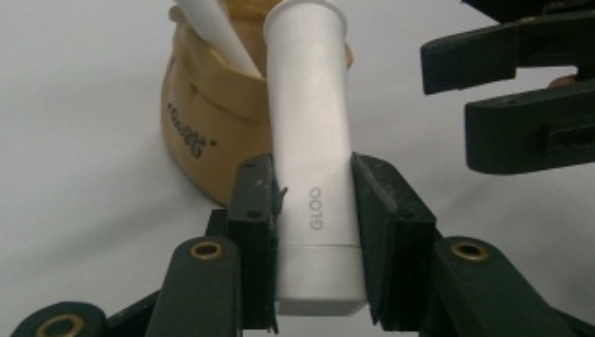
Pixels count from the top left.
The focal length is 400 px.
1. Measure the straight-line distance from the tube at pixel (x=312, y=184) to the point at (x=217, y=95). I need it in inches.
3.2 in
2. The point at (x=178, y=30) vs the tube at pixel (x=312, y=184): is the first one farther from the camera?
Yep.
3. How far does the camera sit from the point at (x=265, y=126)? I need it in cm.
The camera is 16.1 cm from the point at (x=265, y=126).
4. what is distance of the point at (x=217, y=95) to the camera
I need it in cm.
I'd say 15.4 cm.
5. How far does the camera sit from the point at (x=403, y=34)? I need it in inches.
15.6 in or so.
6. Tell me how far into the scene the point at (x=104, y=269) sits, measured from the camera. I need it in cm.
Close to 16.0 cm.
